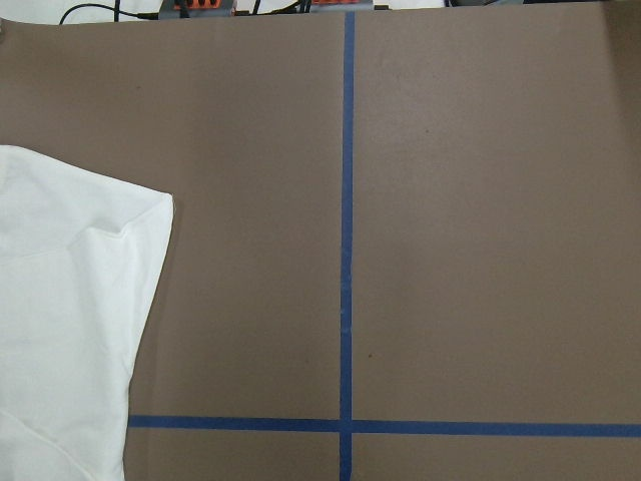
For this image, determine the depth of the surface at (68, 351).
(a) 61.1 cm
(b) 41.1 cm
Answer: b
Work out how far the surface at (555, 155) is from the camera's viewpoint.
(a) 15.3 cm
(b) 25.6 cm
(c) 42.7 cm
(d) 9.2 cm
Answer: c
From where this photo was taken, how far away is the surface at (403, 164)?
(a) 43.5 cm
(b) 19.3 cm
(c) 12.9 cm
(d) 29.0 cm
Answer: a
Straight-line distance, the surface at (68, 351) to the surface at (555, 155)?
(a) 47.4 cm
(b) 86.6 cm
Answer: a
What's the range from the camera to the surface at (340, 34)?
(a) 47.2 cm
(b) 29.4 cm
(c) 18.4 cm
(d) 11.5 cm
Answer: a
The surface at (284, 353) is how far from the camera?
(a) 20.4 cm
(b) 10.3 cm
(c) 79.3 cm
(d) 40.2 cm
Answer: d
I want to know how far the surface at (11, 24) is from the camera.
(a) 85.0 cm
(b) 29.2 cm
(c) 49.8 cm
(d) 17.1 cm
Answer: c
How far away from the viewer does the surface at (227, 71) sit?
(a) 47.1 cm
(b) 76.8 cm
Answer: a
